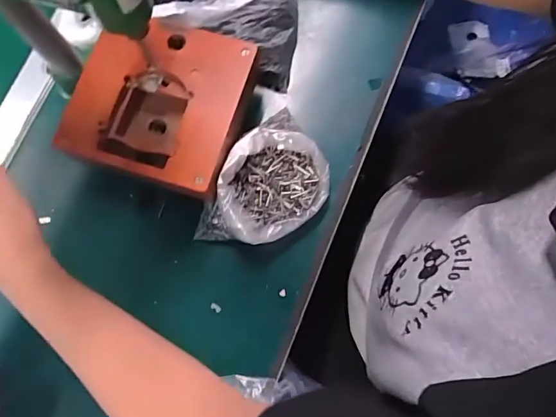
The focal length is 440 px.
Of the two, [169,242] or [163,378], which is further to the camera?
[169,242]

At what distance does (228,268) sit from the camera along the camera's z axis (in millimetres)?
444

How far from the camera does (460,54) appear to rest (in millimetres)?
853

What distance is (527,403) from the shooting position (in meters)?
0.20

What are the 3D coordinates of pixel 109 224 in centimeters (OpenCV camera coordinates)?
(-16.9, 1.6, 44.2)

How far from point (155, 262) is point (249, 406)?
0.18 m

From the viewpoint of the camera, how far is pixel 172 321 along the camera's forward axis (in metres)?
0.43

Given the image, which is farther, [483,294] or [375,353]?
[375,353]

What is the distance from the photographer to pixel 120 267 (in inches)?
17.29

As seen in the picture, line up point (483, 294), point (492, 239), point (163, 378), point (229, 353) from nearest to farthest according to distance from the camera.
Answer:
1. point (483, 294)
2. point (492, 239)
3. point (163, 378)
4. point (229, 353)

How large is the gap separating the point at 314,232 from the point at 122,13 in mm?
263

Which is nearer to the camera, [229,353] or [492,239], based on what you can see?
[492,239]

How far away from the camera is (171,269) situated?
44.4 cm

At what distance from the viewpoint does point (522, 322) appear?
232mm

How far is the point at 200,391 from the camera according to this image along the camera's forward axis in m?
0.33

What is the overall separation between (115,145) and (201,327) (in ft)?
0.63

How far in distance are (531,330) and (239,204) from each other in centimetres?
26.6

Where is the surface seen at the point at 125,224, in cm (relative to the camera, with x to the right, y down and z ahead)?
(-15.4, 1.6, 44.5)

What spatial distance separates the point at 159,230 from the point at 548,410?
13.99 inches

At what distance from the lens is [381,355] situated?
1.042 ft

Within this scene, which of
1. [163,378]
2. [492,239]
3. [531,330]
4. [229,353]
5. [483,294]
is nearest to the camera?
[531,330]

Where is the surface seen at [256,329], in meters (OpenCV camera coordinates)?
(-0.021, 0.119, 0.435)

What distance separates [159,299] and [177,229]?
0.07 metres
